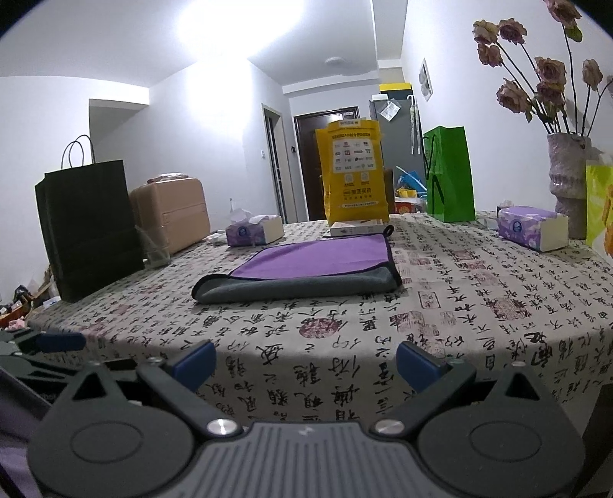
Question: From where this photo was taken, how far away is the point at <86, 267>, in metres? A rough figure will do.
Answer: 0.55 m

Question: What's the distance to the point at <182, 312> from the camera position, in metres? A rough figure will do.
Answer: 0.39 m

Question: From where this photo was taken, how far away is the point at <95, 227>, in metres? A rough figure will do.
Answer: 0.57 m

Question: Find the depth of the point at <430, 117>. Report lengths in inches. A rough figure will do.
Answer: 88 in

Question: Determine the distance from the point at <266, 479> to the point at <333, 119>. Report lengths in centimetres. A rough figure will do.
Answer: 532 cm

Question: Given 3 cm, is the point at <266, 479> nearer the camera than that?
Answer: No

